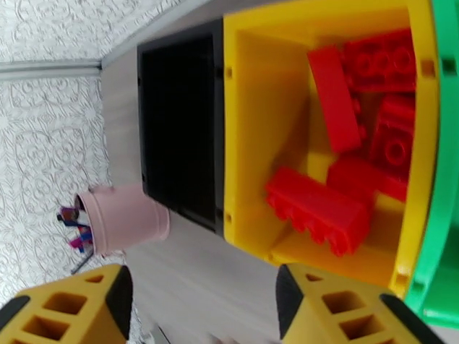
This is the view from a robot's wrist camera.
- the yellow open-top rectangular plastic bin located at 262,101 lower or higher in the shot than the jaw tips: higher
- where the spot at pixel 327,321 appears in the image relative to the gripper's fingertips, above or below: below
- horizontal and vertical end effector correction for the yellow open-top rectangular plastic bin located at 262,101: 3.0cm right and 1.5cm up
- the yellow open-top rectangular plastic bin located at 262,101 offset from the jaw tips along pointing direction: 11.5cm
